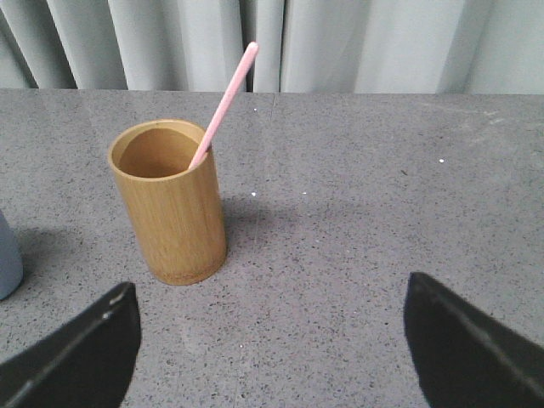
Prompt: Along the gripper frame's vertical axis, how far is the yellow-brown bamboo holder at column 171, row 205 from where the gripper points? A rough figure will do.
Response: The up/down move of the end effector in its own frame that lines it up with the yellow-brown bamboo holder at column 171, row 205 is 5 centimeters down.

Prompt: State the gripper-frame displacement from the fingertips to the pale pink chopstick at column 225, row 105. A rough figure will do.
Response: Go 3 centimeters to the left, 3 centimeters up and 20 centimeters forward.

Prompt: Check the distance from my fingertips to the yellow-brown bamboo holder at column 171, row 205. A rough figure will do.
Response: It measures 21 centimeters.

